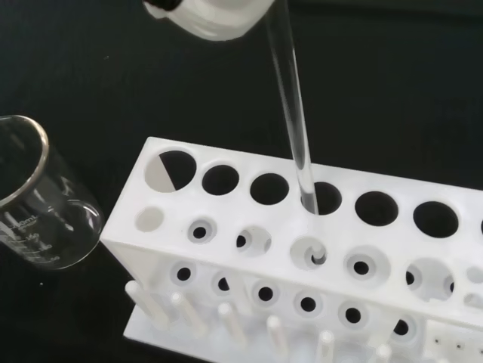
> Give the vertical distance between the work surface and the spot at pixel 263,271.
It's 8.7 centimeters up.
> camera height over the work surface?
The camera is at 30.2 centimeters.
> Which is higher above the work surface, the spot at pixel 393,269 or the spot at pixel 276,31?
The spot at pixel 276,31 is higher.
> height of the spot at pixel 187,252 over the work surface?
It's 8.6 centimeters up.
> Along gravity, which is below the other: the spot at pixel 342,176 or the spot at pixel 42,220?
The spot at pixel 42,220 is lower.
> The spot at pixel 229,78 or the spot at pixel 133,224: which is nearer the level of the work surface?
It's the spot at pixel 229,78.
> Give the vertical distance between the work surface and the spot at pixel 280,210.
It's 8.6 centimeters up.
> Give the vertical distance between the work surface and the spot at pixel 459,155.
Its height is 0.0 centimeters.
